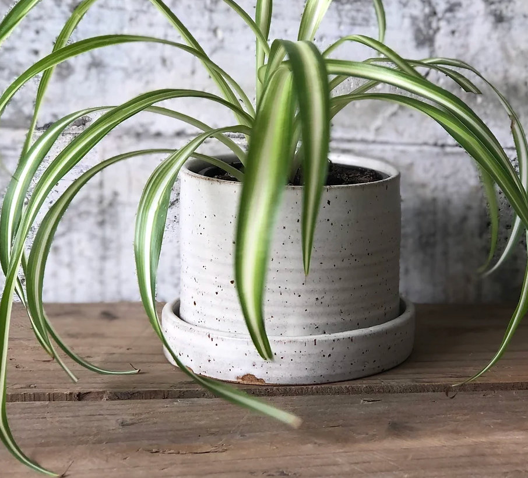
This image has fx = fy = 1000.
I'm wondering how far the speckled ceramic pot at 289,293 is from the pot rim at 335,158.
about 0.126 m
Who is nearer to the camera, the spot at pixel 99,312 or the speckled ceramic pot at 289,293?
the speckled ceramic pot at 289,293
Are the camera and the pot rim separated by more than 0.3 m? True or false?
true
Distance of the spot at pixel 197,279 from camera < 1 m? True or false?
true
